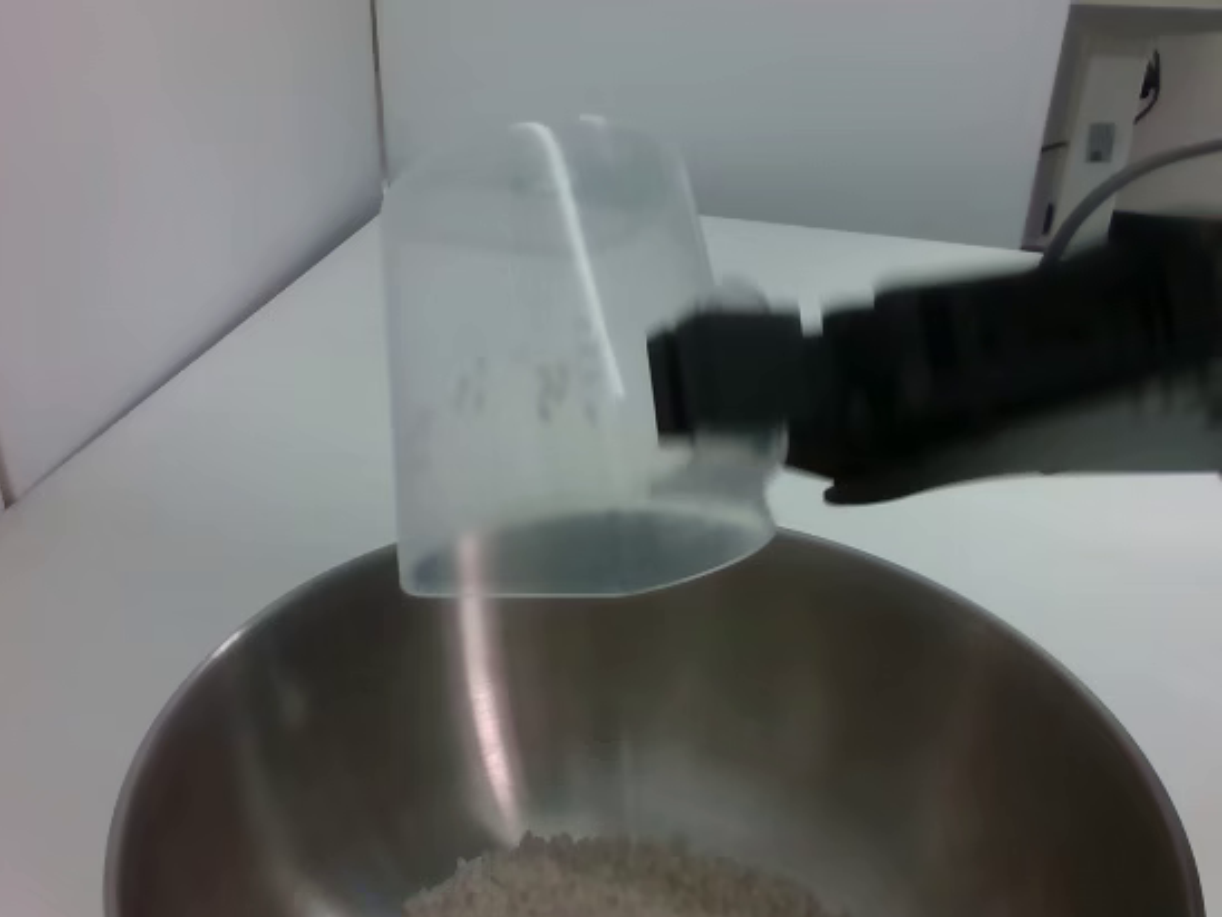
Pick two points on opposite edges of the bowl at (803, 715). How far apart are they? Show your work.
Real size ≈ 22.2 cm
Edges: (119, 802), (1169, 802)
Size in the image = 1169 − 119 = 1050 px
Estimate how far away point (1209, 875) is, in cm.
38.1
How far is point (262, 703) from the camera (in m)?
0.344
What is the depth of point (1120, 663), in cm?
45.3
